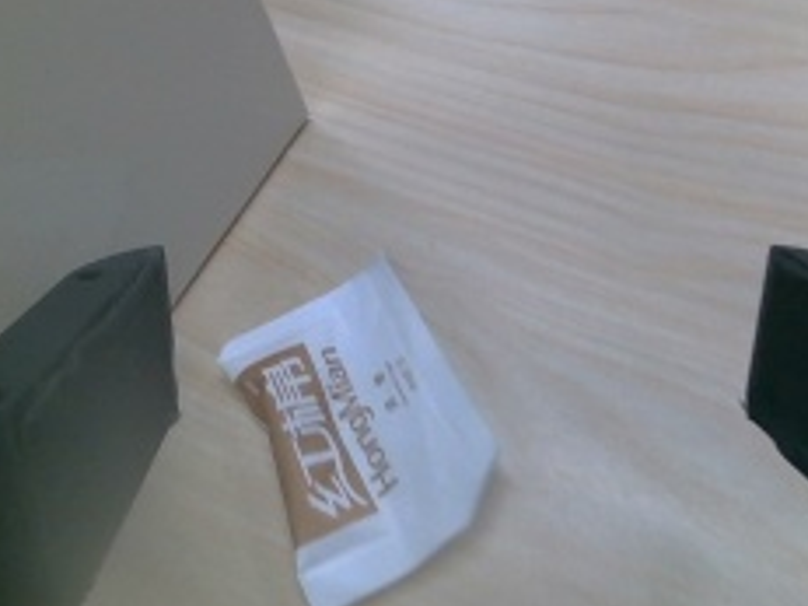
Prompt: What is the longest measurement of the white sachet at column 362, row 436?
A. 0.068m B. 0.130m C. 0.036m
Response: A

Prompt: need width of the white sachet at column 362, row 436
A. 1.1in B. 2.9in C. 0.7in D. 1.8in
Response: D

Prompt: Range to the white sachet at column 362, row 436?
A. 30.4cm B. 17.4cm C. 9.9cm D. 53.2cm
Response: B

